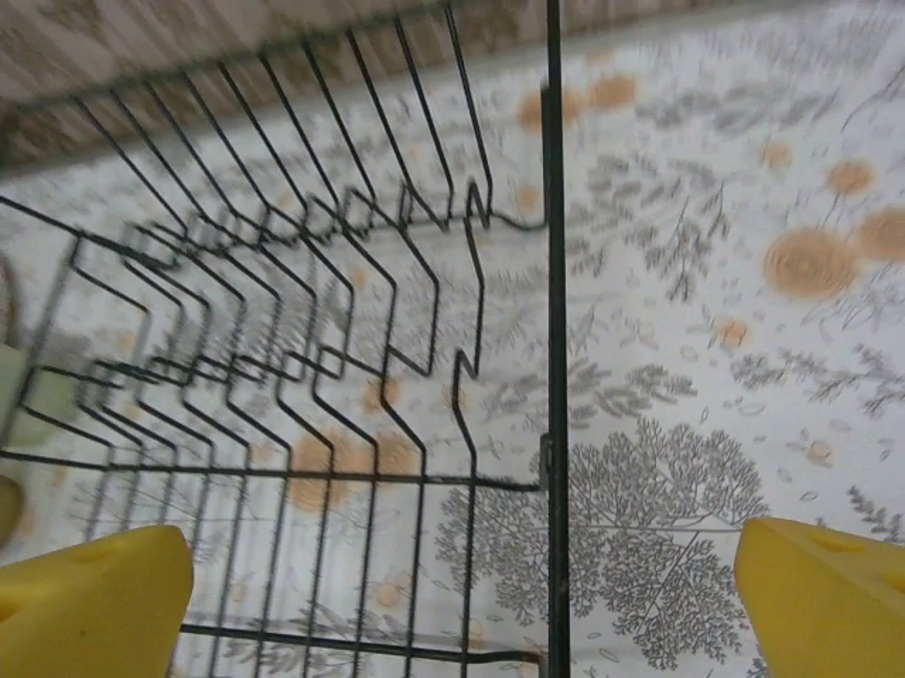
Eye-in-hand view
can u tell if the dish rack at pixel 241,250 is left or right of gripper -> Left
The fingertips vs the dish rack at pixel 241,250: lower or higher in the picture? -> Lower
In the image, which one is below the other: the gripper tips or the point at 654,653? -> The point at 654,653
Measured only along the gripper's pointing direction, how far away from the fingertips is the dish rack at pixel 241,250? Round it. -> ~12 in
